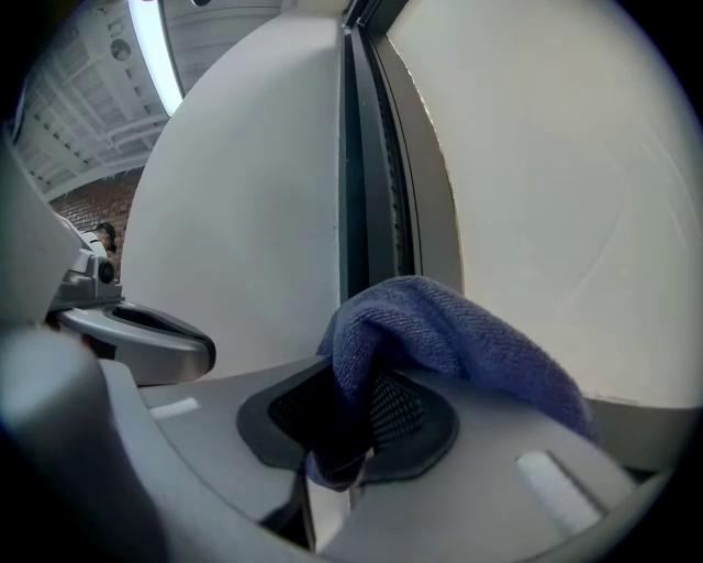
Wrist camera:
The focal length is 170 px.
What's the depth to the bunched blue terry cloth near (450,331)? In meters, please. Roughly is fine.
0.07 m
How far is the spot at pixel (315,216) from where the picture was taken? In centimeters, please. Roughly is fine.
19 cm
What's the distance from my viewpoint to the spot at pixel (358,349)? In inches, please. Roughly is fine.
3 in
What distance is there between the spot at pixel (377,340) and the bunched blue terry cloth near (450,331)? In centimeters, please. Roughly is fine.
4 cm
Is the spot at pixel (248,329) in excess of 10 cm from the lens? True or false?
true
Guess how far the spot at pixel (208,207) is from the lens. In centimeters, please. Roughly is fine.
14 cm
